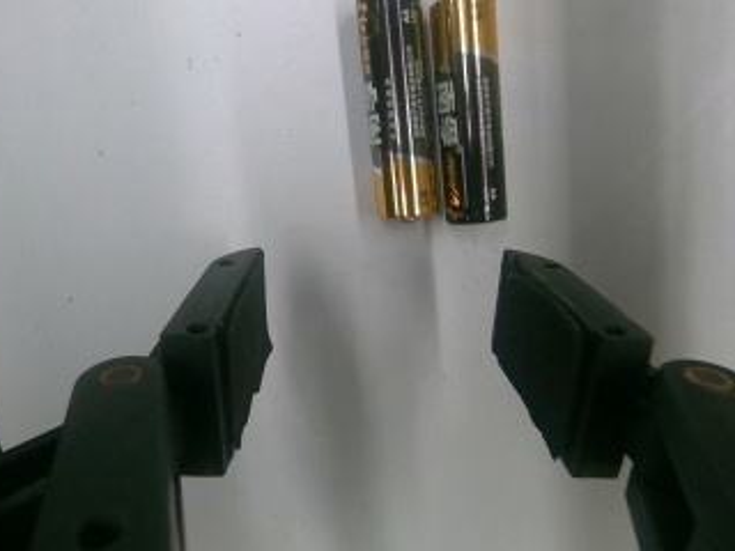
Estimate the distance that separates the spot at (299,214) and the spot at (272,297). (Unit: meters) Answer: 0.022 m
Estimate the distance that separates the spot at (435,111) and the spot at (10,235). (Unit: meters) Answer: 0.107 m
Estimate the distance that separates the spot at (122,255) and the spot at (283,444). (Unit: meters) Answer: 0.065 m
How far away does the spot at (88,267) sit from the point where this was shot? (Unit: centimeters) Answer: 12.1 cm
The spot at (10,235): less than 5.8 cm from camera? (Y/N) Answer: N
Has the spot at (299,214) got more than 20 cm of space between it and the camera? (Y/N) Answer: N
